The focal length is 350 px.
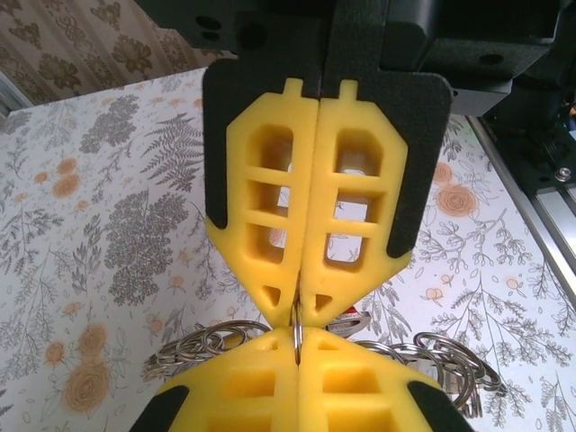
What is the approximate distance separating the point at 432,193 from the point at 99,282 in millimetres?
374

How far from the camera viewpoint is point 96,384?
1.054 ft

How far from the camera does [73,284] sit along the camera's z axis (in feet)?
1.275

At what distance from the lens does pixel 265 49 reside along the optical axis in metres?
0.074

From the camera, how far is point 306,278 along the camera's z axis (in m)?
0.088

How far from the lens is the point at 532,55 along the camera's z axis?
0.087 m

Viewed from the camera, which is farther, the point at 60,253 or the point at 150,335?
the point at 60,253

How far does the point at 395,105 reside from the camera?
0.234 feet

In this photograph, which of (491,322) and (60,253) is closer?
(491,322)

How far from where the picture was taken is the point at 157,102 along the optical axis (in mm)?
554

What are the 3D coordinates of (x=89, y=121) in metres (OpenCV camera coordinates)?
(-0.323, -0.152, 0.557)

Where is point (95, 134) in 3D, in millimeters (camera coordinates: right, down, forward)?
(-301, -126, 536)

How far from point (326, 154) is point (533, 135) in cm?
39.3

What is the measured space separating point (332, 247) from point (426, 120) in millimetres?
290

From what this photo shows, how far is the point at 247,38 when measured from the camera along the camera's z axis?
79mm

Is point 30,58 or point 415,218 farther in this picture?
point 30,58

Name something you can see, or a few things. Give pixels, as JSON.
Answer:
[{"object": "keyring", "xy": [204, 344]}]

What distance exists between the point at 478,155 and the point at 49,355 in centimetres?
49.5
